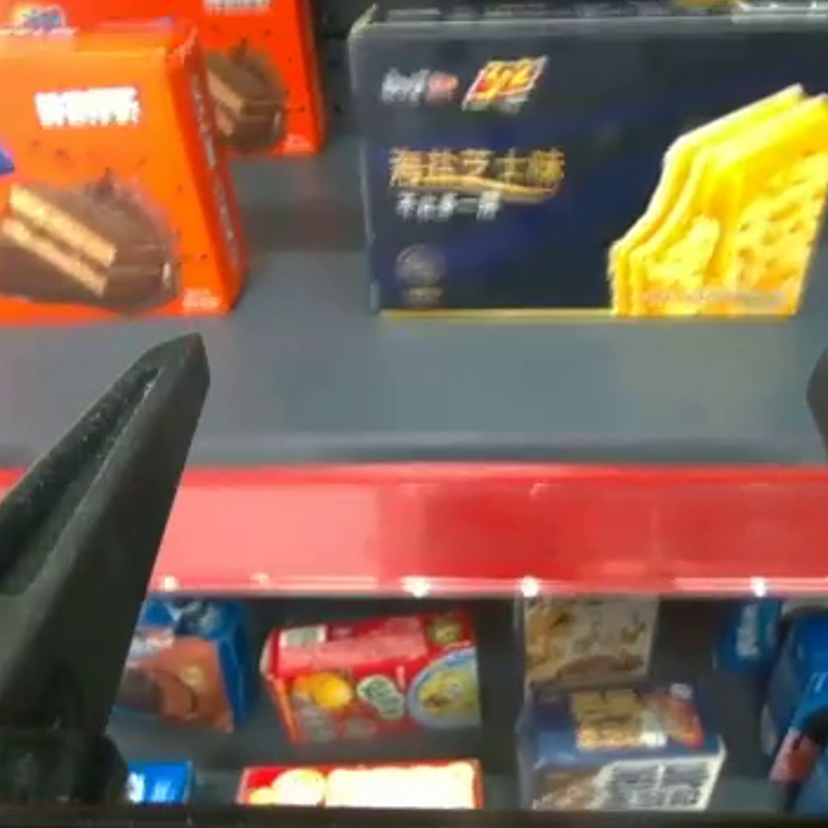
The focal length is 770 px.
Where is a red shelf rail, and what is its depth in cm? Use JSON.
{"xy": [425, 529], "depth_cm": 23.9}
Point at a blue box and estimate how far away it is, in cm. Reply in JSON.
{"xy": [623, 748], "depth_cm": 42.3}
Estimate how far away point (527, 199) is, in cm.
26.4
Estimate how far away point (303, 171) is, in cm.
41.0
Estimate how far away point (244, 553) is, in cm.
24.4
